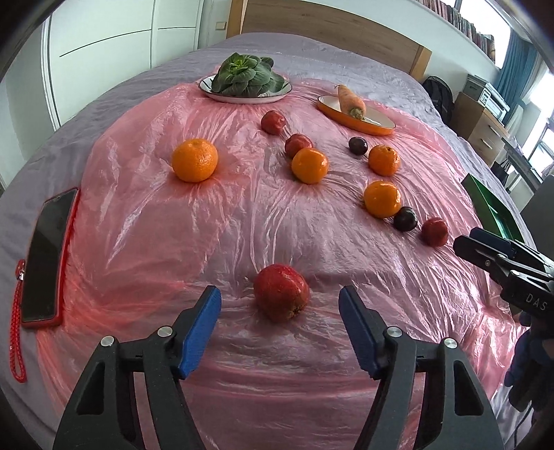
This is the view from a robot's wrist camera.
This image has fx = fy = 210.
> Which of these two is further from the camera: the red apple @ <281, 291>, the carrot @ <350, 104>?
the carrot
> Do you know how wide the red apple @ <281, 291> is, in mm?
34 mm
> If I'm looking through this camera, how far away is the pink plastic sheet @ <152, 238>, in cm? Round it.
14 cm
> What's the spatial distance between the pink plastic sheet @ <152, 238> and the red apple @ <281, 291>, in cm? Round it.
10 cm
